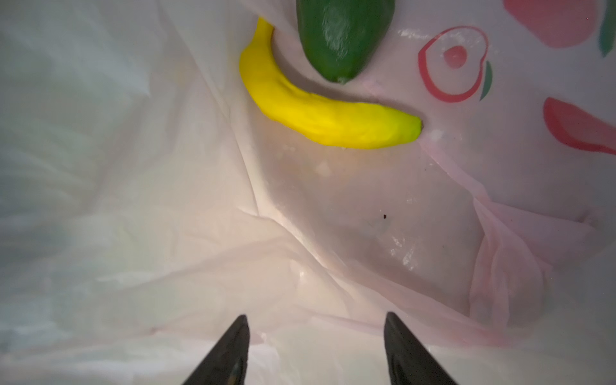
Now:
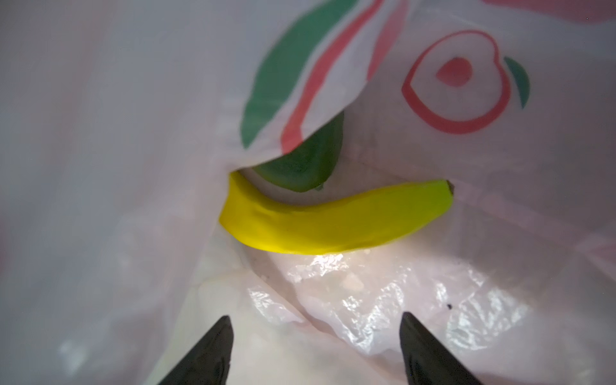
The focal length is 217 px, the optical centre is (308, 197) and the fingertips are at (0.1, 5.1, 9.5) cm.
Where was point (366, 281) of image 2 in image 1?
[334, 171]
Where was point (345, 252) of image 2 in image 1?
[328, 144]
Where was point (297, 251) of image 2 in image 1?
[300, 129]
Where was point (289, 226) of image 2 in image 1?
[307, 102]
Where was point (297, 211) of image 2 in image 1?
[315, 93]
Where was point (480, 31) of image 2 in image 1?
[483, 33]
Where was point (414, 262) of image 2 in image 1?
[373, 174]
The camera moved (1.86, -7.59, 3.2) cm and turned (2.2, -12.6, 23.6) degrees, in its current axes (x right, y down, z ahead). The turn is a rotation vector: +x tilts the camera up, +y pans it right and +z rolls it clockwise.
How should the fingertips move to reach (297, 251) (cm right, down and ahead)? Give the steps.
Match in image 1: (300, 129)
Lens distortion: small, but non-square pixels can throw off triangulation
Depth ~ 14.2 cm
Right of the camera ~ -0.8 cm
Down from the camera ~ 3.3 cm
Offset = (right, down, depth) - fingertips = (-0.8, 3.3, 14.2) - (0.1, 5.1, 9.5) = (-0.9, -1.8, 4.7) cm
If I closed now, would that point be between the fingertips? no
